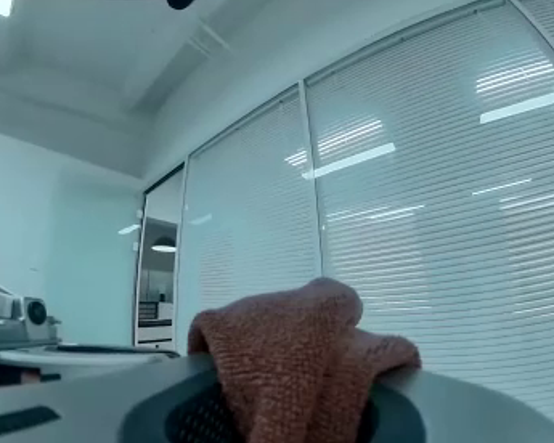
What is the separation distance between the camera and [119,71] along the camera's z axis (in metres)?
2.009

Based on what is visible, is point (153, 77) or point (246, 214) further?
point (153, 77)

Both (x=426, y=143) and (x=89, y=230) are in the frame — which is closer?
(x=426, y=143)

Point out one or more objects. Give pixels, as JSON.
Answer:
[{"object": "cloth", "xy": [301, 363]}]

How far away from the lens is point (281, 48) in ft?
4.445

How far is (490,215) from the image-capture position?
23.19 inches

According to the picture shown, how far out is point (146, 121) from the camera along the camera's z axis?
8.200 ft

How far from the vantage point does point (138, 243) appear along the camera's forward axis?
220.6cm

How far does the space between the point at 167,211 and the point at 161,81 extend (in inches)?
53.83

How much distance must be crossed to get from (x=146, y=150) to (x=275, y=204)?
203.6cm

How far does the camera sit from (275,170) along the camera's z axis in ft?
3.994

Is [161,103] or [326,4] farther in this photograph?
[161,103]

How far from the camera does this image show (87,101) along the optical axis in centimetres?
205.2

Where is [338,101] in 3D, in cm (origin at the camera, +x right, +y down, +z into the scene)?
(28.7, -56.6, 106.2)

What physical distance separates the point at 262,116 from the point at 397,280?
1151mm

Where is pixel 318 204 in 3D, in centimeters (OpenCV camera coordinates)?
(17.6, -7.2, 101.1)

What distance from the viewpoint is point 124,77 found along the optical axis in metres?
2.090

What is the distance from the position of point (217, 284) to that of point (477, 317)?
1.180 metres
